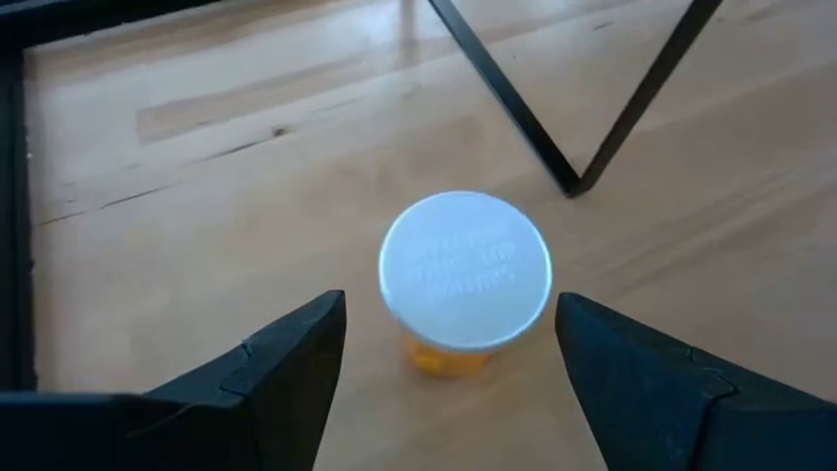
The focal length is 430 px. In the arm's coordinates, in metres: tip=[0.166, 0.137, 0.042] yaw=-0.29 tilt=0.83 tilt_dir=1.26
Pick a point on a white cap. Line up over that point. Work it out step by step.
White cap: pixel (463, 262)
Going straight down, the gripper lands at: (460, 312)
Gap right in the image: about 0.001 m
Gap up in the image: about 0.012 m
Image right, in the arm's axes = (cos(yaw), sin(yaw)) = (cos(-0.29), sin(-0.29)) = (0.958, -0.286)
Image up, in the arm's axes = (-sin(yaw), cos(yaw)) = (0.286, 0.958)
Move = gap right * image right + gap up * image up = 0.001 * (0.958, -0.286) + 0.012 * (0.286, 0.958) = (0.004, 0.011) m
New position = tip + move = (0.166, 0.137) + (0.004, 0.011) = (0.170, 0.148) m
Length of the move = sqrt(0.004^2 + 0.011^2) = 0.012 m
Lined up before moving (within 0.02 m)? 0.012 < 0.02, so yes
